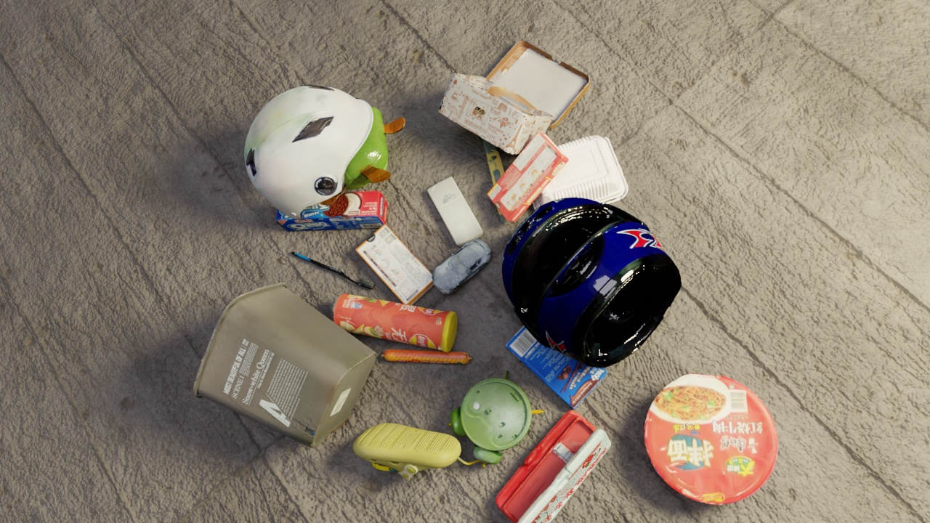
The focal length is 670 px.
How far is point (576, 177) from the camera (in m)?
1.18
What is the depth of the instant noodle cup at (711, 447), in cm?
103.4
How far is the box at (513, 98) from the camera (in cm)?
126.2
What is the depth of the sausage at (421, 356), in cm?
117.6
